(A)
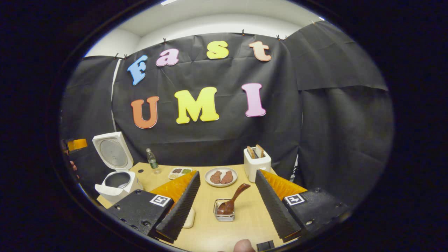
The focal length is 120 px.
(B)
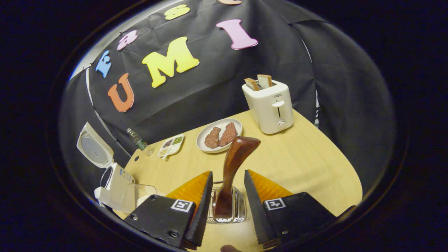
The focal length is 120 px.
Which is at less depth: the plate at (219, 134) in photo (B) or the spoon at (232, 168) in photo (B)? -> the spoon
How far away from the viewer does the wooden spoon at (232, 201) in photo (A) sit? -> 315mm
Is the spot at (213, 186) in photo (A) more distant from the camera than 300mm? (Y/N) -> Y
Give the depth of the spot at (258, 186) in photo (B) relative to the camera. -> 99mm
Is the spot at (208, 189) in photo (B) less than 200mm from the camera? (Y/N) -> Y
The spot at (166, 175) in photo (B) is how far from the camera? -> 358mm
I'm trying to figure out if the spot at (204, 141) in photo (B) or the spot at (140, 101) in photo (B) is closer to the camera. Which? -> the spot at (204, 141) in photo (B)
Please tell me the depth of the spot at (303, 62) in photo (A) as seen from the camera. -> 609mm
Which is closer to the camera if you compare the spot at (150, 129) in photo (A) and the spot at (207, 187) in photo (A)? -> the spot at (207, 187) in photo (A)
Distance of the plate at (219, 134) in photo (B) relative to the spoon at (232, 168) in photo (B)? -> 335mm
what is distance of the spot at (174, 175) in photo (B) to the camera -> 346mm
